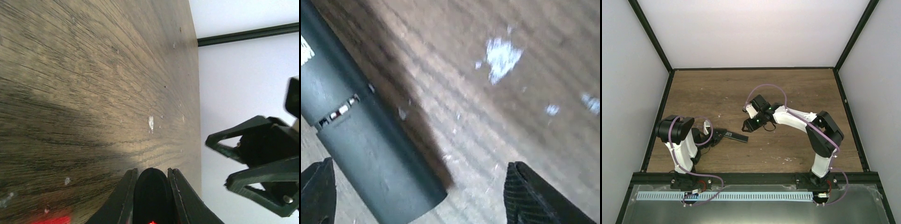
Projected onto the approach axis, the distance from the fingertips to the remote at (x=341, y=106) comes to 0.06 m.
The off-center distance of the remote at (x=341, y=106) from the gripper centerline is 0.04 m left.
